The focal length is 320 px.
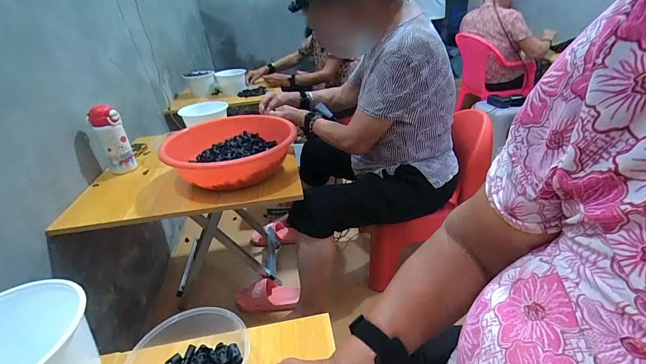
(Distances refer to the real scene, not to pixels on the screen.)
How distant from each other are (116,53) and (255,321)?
1.063m

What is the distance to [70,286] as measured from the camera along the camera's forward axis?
1.344 feet

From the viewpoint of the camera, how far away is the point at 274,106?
1044 mm

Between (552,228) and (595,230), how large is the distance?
46mm

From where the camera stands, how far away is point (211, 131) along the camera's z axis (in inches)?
37.34

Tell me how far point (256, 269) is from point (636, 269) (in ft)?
3.504

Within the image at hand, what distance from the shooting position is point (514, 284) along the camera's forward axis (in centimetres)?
22.9

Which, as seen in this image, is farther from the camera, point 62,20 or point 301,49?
point 301,49

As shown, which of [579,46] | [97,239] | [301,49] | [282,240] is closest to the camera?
[579,46]

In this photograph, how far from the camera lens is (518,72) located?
6.177 ft

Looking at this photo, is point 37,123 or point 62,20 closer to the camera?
point 37,123

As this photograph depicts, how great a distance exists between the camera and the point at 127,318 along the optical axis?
983 mm

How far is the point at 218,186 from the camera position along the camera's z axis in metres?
0.779

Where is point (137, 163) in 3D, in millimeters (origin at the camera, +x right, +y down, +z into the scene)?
(-573, -58, 982)

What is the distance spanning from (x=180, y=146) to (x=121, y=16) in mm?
669

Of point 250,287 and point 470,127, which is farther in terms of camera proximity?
point 250,287

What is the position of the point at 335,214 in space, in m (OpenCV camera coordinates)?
(0.039, 0.099, 0.960)

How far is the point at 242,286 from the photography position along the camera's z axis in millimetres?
1111

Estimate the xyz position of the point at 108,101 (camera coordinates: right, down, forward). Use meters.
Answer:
(-0.728, -0.272, 1.074)

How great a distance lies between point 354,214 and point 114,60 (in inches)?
39.23

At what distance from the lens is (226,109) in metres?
1.070

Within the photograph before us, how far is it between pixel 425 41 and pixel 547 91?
59.0cm

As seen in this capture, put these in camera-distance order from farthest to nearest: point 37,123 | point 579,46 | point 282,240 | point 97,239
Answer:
point 282,240, point 97,239, point 37,123, point 579,46
